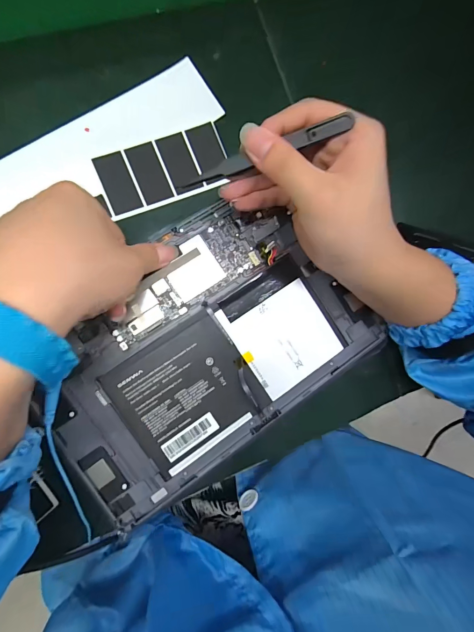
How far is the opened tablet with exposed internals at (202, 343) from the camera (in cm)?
24.5
